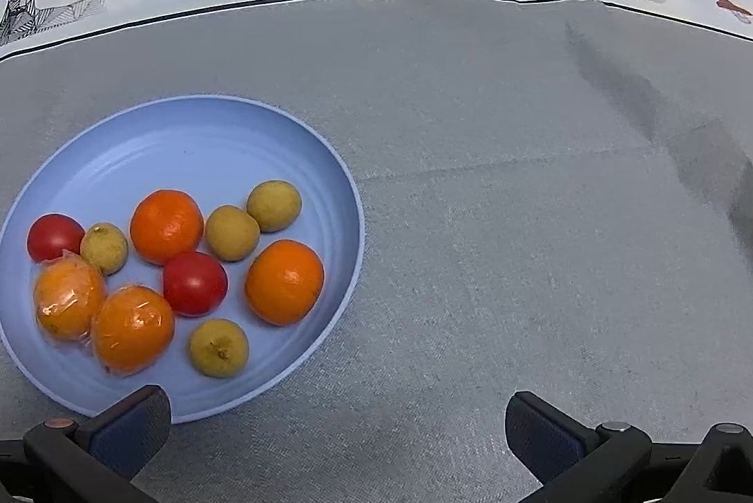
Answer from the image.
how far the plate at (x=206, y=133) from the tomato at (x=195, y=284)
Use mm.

My estimate is 113 millimetres.

